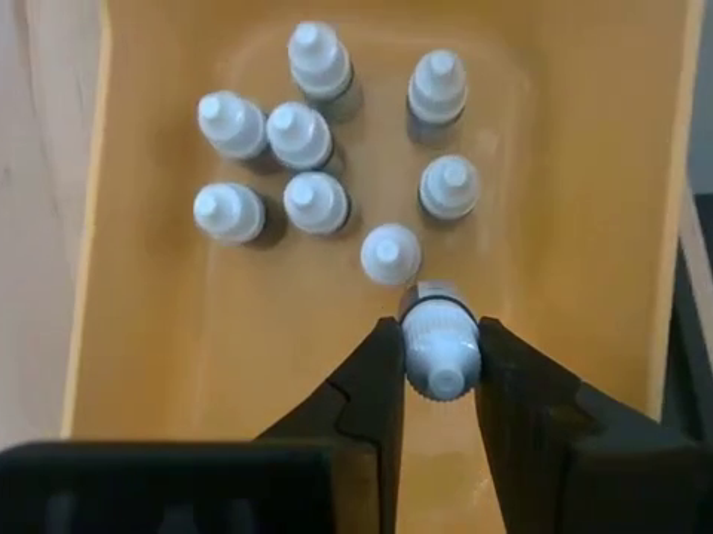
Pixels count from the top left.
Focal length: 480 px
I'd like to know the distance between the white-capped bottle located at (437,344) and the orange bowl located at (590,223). 7 cm
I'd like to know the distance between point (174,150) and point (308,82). 5 cm
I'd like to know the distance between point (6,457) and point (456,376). 7 cm
